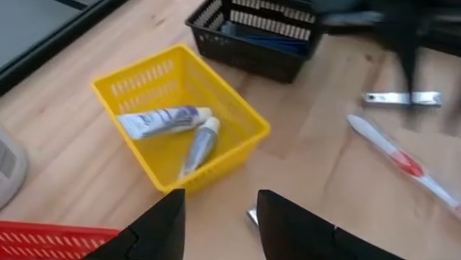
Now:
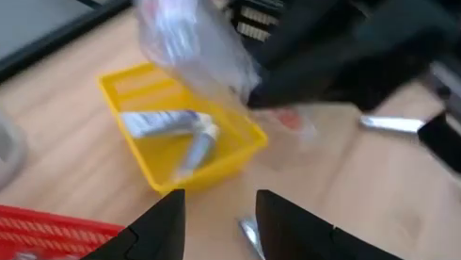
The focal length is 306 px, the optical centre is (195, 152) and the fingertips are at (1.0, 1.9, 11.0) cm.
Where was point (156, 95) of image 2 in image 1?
[153, 93]
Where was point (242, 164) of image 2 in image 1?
[246, 156]
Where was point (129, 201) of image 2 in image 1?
[135, 204]
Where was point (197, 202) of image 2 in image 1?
[201, 198]
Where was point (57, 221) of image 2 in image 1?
[66, 232]
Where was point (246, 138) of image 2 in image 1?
[248, 128]
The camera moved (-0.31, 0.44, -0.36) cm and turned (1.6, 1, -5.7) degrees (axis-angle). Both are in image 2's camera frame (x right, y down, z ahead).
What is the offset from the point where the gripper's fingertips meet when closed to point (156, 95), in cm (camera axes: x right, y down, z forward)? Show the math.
In image 1: (153, 93)
Lens distortion: small
Corrected for the turn = (153, 93) rotated by (-1.6, -1, 5.7) degrees = (153, 98)
Shift in x = 153 - 156 = -3 px, too small to triangulate
Depth ≈ 35.6 cm
Right of the camera = (x - centre x) * depth / focal length = (156 - 195) * 35.6 / 306 = -4.5 cm
Down from the camera = (y - centre y) * depth / focal length = (95 - 152) * 35.6 / 306 = -6.6 cm
Offset = (right, down, depth) - fingertips = (-4.5, -6.6, 35.6) - (1.0, 1.9, 11.0) = (-5.5, -8.5, 24.6) cm
Between the fingers? no
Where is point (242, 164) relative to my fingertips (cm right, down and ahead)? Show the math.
In image 1: (246, 156)
Lens distortion: small
Corrected for the turn = (246, 156) rotated by (-1.6, -1, 5.7) degrees = (240, 169)
Shift in y = 169 - 164 = 5 px, too small to triangulate
Depth ≈ 30.8 cm
Right of the camera = (x - centre x) * depth / focal length = (242 - 195) * 30.8 / 306 = 4.7 cm
Down from the camera = (y - centre y) * depth / focal length = (164 - 152) * 30.8 / 306 = 1.2 cm
Offset = (right, down, depth) - fingertips = (4.7, 1.2, 30.8) - (1.0, 1.9, 11.0) = (3.7, -0.7, 19.8) cm
Between the fingers? no
